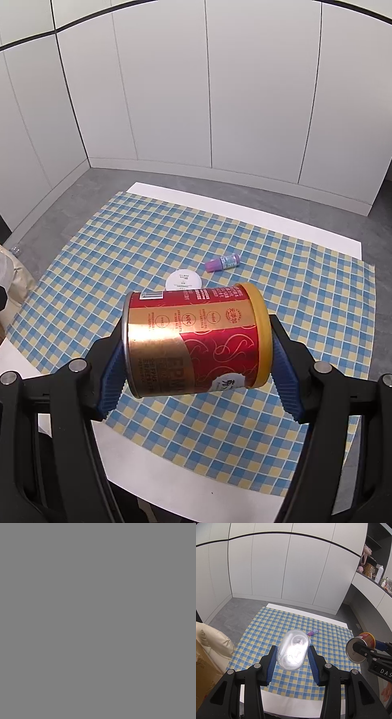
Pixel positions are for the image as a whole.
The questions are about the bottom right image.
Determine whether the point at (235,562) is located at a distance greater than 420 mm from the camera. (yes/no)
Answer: yes
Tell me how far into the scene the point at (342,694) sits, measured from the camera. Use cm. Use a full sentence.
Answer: In this image, the depth of the point at (342,694) is roughly 24.2 cm.
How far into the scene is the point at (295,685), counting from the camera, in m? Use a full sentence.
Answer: The point at (295,685) is at a depth of 0.267 m.
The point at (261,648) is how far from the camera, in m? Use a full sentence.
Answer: The z-distance from the camera to the point at (261,648) is 0.347 m.
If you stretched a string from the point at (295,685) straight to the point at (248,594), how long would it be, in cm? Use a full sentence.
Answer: The direct distance between the point at (295,685) and the point at (248,594) works out to 144.0 cm.
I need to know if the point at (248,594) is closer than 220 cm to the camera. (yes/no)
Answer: yes
